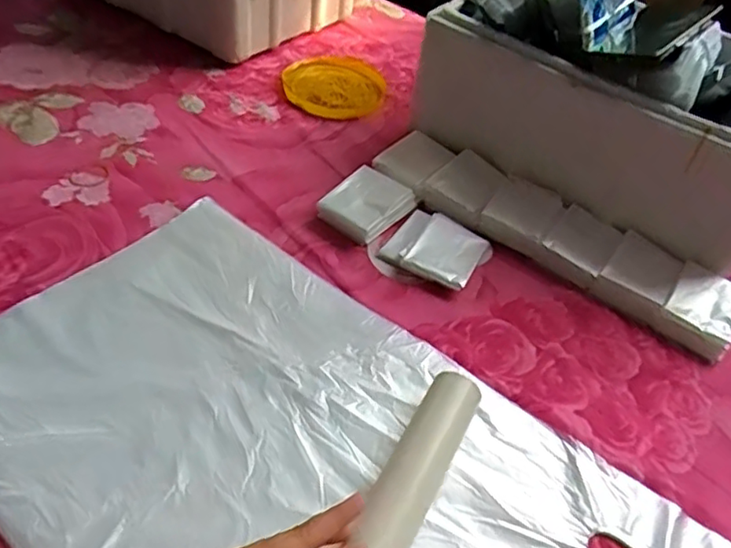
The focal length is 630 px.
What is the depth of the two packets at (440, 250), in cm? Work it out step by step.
Opposite edges: (400, 227), (481, 264)
True size ≈ 8.9 cm
Apparent size = √((481 − 400)² + (264 − 227)²) = 89 px
Depth = focal length × true size / apparent size = 630 × 8.9 / 89 = 63.0 cm
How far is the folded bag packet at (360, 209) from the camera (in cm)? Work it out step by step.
Opposite edges: (336, 229), (397, 181)
True size ≈ 7.9 cm
Apparent size = √((397 − 336)² + (229 − 181)²) = 78 px
Depth = focal length × true size / apparent size = 630 × 7.9 / 78 = 63.8 cm
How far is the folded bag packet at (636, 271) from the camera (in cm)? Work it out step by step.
Opposite edges: (658, 247), (618, 309)
True size ≈ 7.3 cm
Apparent size = √((658 − 618)² + (309 − 247)²) = 74 px
Depth = focal length × true size / apparent size = 630 × 7.3 / 74 = 62.1 cm
